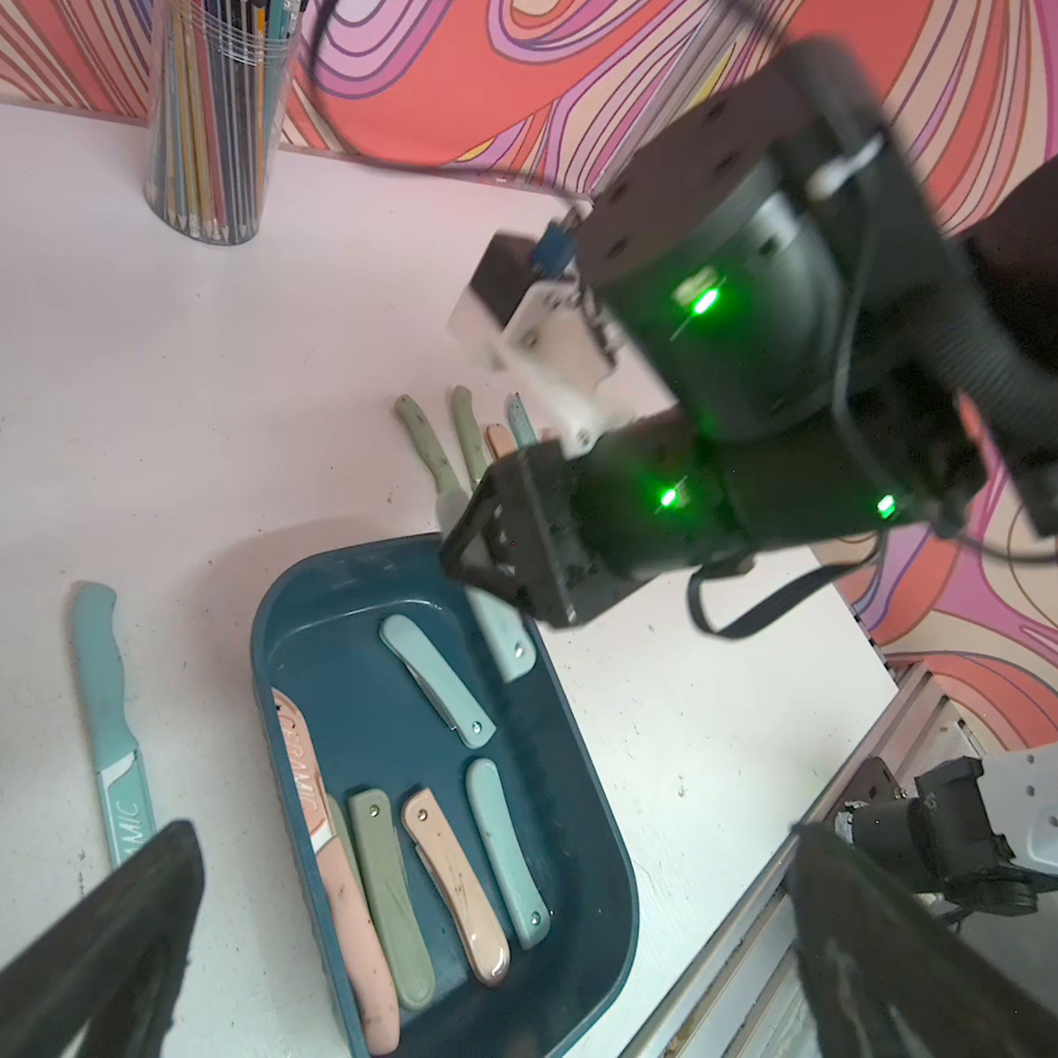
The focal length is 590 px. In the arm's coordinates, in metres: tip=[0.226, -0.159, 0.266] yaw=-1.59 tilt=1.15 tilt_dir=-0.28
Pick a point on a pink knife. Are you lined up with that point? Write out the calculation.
Pink knife: pixel (359, 942)
Spot straight below the gripper: (222, 923)
Error right in the picture: about 0.058 m
Error up in the picture: about -0.006 m
Picture right, in the arm's axes = (cos(yaw), sin(yaw)) = (cos(-1.59), sin(-1.59)) = (-0.019, -1.000)
Picture up, in the arm's axes = (-sin(yaw), cos(yaw)) = (1.000, -0.019)
Move = error right * picture right + error up * picture up = 0.058 * (-0.019, -1.000) + (-0.006) * (1.000, -0.019) = (-0.007, -0.058) m
New position = tip + move = (0.226, -0.159) + (-0.007, -0.058) = (0.219, -0.217) m
Length of the move = sqrt((-0.007)^2 + (-0.058)^2) = 0.058 m
Lined up (within 0.02 m)? 0.058 >= 0.02, so no
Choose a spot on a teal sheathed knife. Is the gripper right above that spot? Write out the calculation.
Teal sheathed knife: pixel (124, 791)
Spot straight below the gripper: (222, 923)
Error right in the picture: about -0.055 m
Error up in the picture: about 0.048 m
Picture right, in the arm's axes = (cos(yaw), sin(yaw)) = (cos(-1.59), sin(-1.59)) = (-0.019, -1.000)
Picture up, in the arm's axes = (-sin(yaw), cos(yaw)) = (1.000, -0.019)
Move = error right * picture right + error up * picture up = -0.055 * (-0.019, -1.000) + 0.048 * (1.000, -0.019) = (0.049, 0.054) m
New position = tip + move = (0.226, -0.159) + (0.049, 0.054) = (0.275, -0.105) m
Length of the move = sqrt(0.049^2 + 0.054^2) = 0.073 m
Lined up (within 0.02 m)? 0.073 >= 0.02, so no
